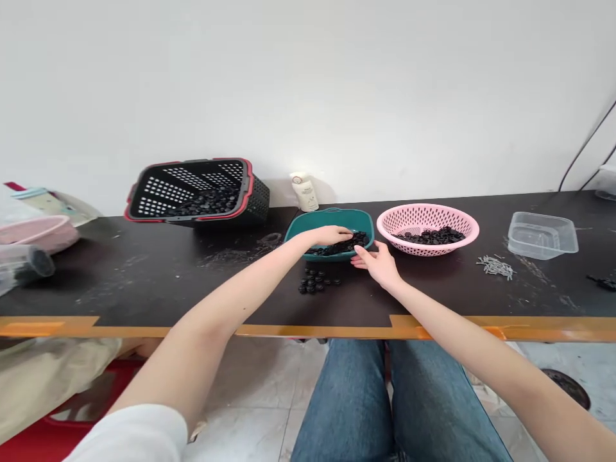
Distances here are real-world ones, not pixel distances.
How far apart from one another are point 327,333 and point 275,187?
0.640 m

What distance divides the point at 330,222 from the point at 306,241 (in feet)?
0.684

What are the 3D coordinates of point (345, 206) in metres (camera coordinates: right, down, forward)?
(0.156, -0.133, 0.826)

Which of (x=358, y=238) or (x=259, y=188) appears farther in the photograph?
(x=259, y=188)

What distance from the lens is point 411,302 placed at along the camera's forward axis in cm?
32.0

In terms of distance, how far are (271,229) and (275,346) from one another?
862 mm

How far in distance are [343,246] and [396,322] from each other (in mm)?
242

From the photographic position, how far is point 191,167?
0.734 m

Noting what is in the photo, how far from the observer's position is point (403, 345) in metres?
0.439

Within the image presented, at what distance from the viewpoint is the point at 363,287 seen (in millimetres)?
420

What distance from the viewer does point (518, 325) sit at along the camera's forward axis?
10.65 inches

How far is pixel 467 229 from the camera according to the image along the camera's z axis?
423 millimetres

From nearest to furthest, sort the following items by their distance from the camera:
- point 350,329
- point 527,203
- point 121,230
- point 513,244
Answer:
point 350,329 → point 513,244 → point 527,203 → point 121,230

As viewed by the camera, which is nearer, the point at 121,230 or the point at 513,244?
the point at 513,244

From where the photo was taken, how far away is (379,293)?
1.295ft

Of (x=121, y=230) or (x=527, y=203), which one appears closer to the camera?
(x=527, y=203)

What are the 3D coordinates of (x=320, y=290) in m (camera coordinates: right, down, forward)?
(0.028, 0.175, 0.451)

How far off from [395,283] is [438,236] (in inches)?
8.86

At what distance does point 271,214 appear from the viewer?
31.40 inches

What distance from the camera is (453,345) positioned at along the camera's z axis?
0.835ft

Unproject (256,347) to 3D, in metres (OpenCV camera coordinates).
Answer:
(-0.248, 0.778, 1.095)

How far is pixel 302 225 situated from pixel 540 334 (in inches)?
21.24

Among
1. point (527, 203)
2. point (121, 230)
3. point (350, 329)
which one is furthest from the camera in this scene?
point (121, 230)
